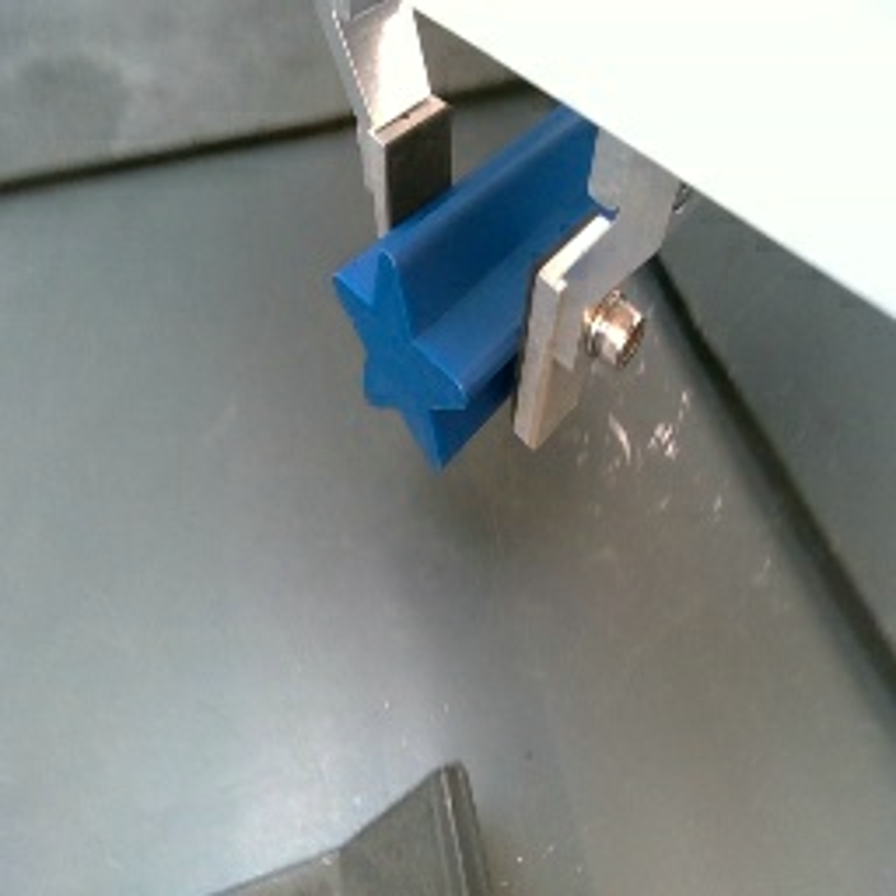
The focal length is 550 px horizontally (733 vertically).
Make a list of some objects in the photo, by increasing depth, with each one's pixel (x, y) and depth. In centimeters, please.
- gray metal part: [428, 841]; 10.6 cm
- gray metal part: [243, 614]; 16.3 cm
- gray metal part: [817, 365]; 17.0 cm
- gray metal part: [82, 82]; 25.8 cm

